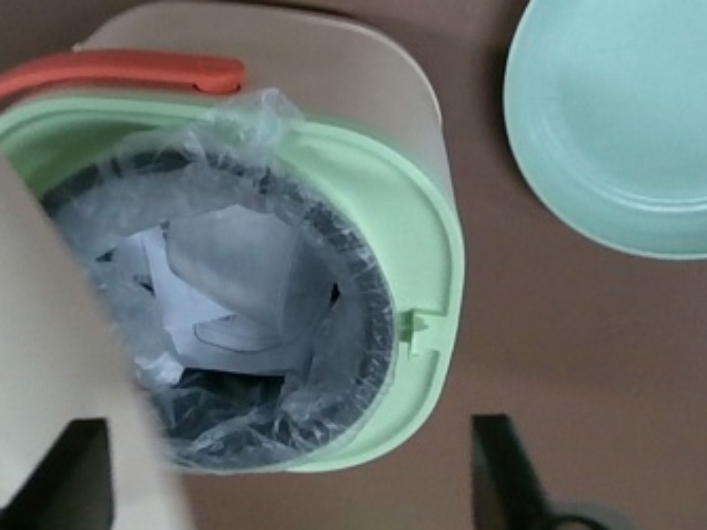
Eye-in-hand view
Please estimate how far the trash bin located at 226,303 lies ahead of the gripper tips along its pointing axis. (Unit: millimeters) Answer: 147
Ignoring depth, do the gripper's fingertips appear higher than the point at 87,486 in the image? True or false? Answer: true
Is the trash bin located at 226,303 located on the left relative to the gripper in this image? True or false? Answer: true
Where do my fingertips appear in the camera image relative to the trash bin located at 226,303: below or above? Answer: below
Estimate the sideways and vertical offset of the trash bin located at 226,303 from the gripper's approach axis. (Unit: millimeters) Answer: 37 left, then 25 down
